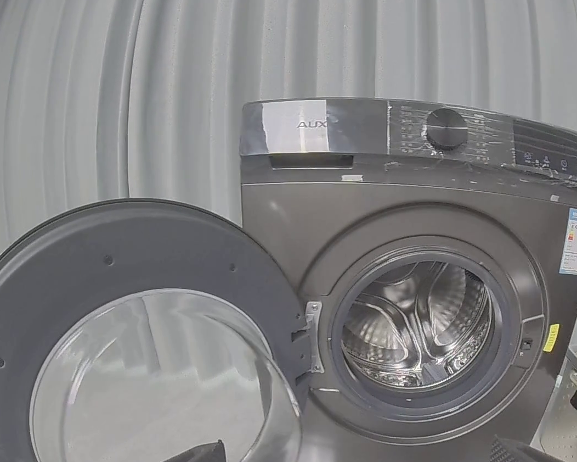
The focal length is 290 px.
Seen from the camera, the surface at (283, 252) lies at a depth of 17.8 in.
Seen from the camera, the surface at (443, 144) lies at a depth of 14.0 in.
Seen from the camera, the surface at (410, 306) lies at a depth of 27.2 in.
